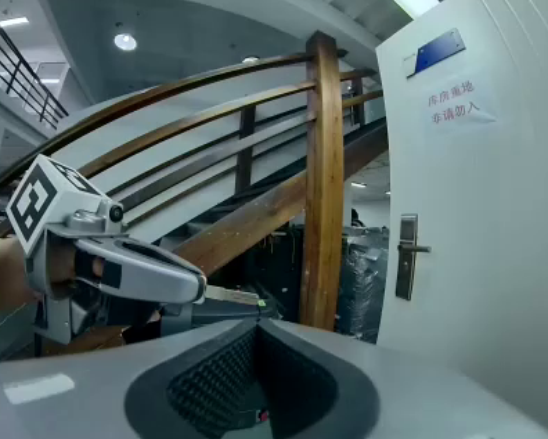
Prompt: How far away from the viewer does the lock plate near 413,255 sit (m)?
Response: 0.75

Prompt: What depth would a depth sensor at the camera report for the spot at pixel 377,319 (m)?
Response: 1.49

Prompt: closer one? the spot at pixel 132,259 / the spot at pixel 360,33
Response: spot at pixel 132,259

